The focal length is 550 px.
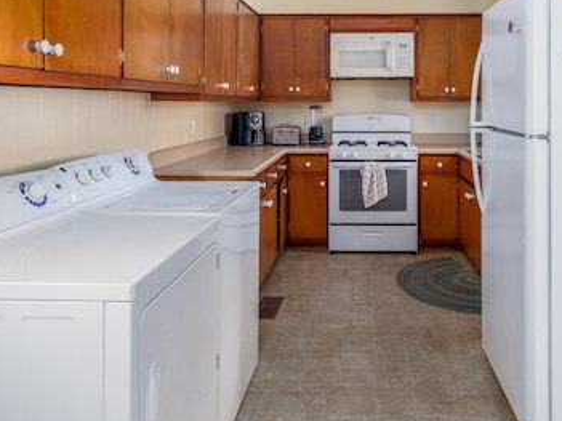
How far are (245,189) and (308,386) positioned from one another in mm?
952

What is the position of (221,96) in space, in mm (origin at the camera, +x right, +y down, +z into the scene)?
(-381, -753, 3672)

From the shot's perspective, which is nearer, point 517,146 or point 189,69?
point 517,146

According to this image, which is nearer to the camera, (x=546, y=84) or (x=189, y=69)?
(x=546, y=84)

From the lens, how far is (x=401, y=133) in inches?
200

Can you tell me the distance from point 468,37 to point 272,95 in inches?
75.1

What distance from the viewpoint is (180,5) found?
2.72 meters

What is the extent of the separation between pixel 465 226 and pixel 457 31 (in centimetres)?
184

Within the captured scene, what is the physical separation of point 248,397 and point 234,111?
332cm

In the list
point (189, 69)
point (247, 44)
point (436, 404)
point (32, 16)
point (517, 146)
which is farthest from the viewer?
point (247, 44)

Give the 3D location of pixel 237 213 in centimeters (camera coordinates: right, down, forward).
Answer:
(-16, 1, 224)

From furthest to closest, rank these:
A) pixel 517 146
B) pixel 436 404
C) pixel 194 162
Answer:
pixel 194 162 > pixel 436 404 > pixel 517 146

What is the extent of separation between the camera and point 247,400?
8.23 feet

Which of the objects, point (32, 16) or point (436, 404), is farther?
point (436, 404)

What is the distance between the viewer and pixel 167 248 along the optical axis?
146 centimetres

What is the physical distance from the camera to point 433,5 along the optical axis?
16.6ft

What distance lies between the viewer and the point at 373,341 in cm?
305

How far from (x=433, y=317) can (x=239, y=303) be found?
1.53 m

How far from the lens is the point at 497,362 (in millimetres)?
2423

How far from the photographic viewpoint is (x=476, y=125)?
250 centimetres

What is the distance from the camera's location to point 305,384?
262cm

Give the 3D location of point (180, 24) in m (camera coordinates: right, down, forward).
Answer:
(-0.49, -0.91, 2.73)

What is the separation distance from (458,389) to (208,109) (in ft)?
9.53
